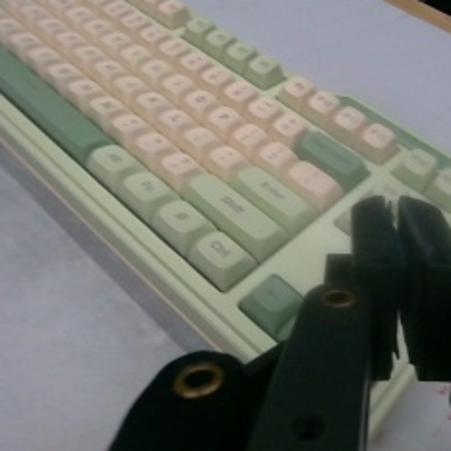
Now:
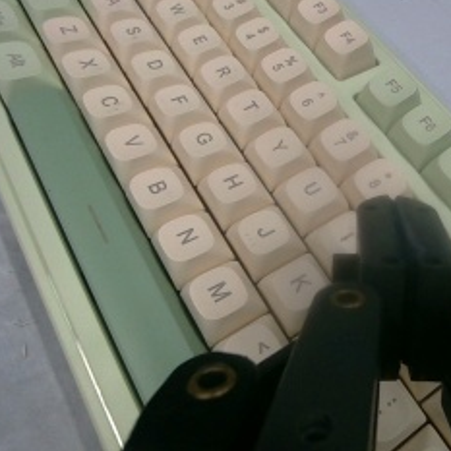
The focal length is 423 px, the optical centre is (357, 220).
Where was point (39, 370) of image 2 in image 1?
[0, 175]
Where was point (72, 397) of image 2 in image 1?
[24, 183]
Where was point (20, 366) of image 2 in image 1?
out of view
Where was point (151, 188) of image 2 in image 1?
[60, 71]
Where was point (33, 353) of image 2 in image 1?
out of view
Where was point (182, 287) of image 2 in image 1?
[85, 108]
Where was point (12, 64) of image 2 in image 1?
out of view
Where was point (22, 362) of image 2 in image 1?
out of view
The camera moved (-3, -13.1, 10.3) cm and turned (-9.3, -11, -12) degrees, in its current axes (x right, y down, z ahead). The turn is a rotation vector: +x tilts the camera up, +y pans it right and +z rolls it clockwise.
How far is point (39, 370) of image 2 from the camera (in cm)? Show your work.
Same point in image 1: (0, 175)
Lens distortion: small
With the camera's turn undone = (0, 175) rotated by (9.3, 11, 12) degrees = (131, 54)
Shift in y = 54 − 370 = -316 px
Pixels from centre = 54 − 220 = -166 px
Depth = (focal length × move down − pixels from centre × move ahead) ÷ shift = (423 × (-13.1) − (-166) × 10.3) ÷ (-316) = (-5541.3 − (-1709.8)) ÷ (-316) = -3831.5 ÷ (-316) = 12.1 cm
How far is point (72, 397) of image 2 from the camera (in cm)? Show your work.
Same point in image 1: (24, 183)
Lens distortion: small
With the camera's turn undone = (24, 183) rotated by (9.3, 11, 12) degrees = (150, 65)
Shift in y = 65 − 397 = -332 px
Pixels from centre = 65 − 220 = -155 px
Depth = (focal length × move down − pixels from centre × move ahead) ÷ shift = (423 × (-13.1) − (-155) × 10.3) ÷ (-332) = (-5541.3 − (-1596.5)) ÷ (-332) = -3944.8 ÷ (-332) = 11.9 cm
